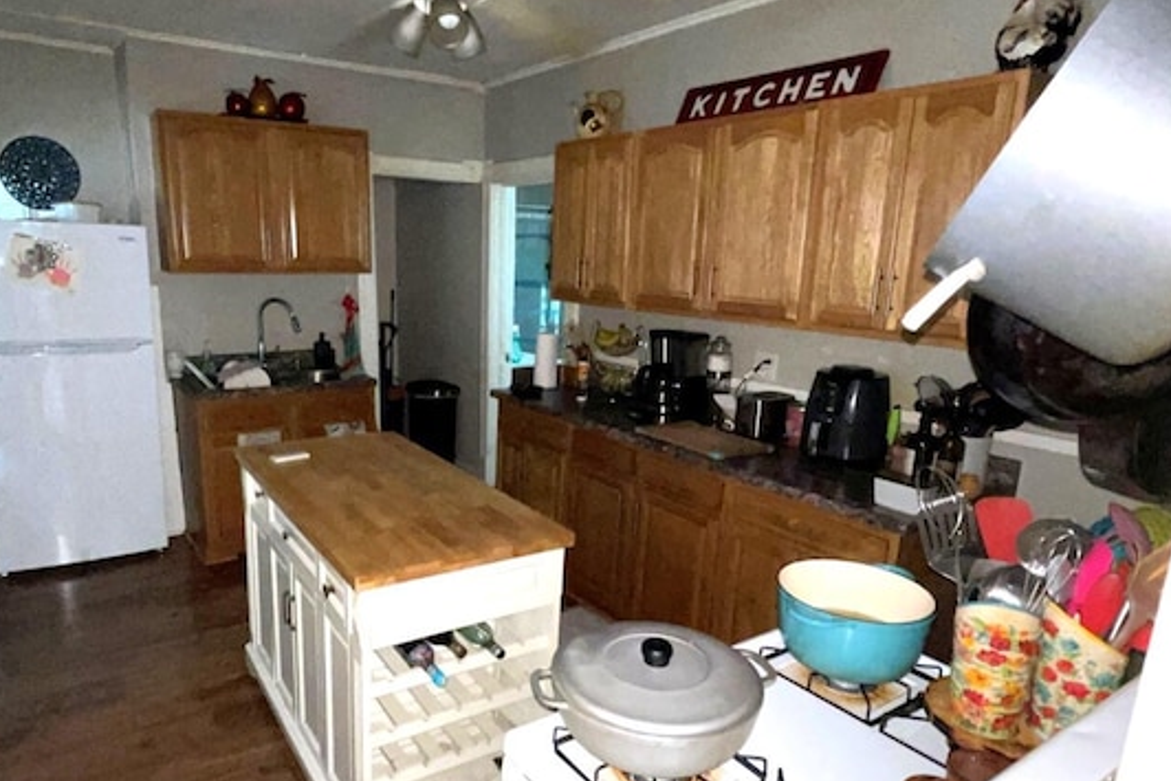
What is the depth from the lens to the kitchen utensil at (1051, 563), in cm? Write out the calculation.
Edge pixels: (1079, 524), (1048, 598)
True size parallel to the image plane: about 10.2 cm
Size in pixels = sqrt((1079 - 1048)^2 + (598 - 524)^2) = 80 px
Focal length: about 760 px
Depth = focal length * true size / size in pixels = 760 * 10.2 / 80 = 96.9 cm
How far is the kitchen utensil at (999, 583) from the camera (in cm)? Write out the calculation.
Edge pixels: (965, 580), (1045, 593)
True size parallel to the image plane: about 10.2 cm
Size in pixels = sqrt((1045 - 965)^2 + (593 - 580)^2) = 81 px
Depth = focal length * true size / size in pixels = 760 * 10.2 / 81 = 95.7 cm
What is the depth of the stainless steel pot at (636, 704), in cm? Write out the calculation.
Edge pixels: (533, 692), (765, 692)
True size parallel to the image plane: about 27.1 cm
Size in pixels = 765 - 533 = 232 px
Depth = focal length * true size / size in pixels = 760 * 27.1 / 232 = 88.8 cm
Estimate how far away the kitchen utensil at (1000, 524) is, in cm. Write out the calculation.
Edge pixels: (1002, 495), (1002, 561)
True size parallel to the image plane: about 9.4 cm
Size in pixels = 561 - 495 = 66 px
Depth = focal length * true size / size in pixels = 760 * 9.4 / 66 = 108.2 cm
